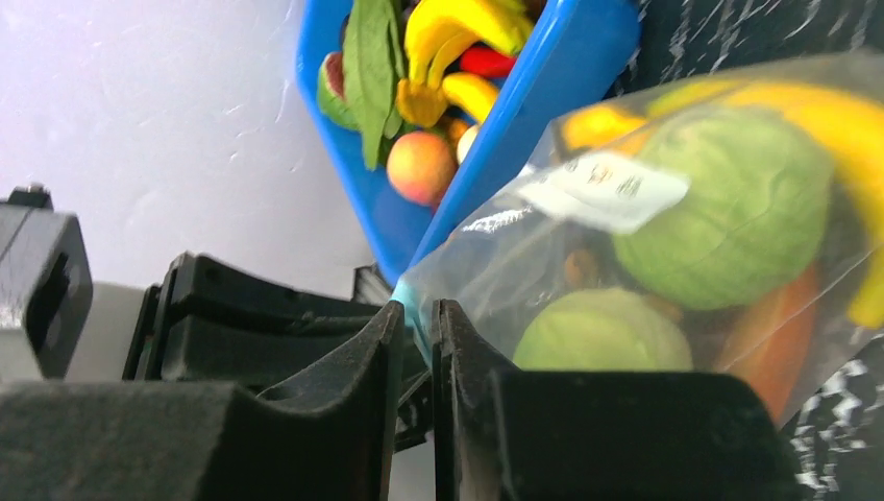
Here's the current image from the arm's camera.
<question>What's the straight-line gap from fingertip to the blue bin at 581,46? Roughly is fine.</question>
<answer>The gap from the gripper tips to the blue bin at 581,46 is around 9 inches.</answer>
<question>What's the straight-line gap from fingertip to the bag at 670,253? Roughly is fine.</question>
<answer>The gap from the gripper tips to the bag at 670,253 is around 4 inches.</answer>
